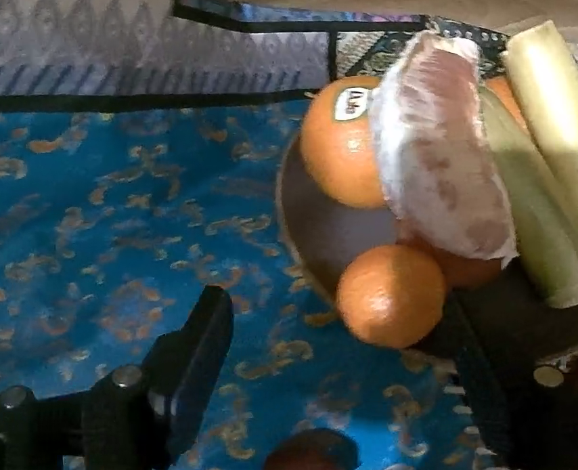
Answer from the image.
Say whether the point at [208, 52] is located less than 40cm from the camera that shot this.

yes

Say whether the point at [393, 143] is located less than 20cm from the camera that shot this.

yes

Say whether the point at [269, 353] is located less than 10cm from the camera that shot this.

no

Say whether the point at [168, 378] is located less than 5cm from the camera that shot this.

no

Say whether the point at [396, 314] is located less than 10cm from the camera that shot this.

no

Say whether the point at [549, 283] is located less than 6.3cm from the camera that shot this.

no

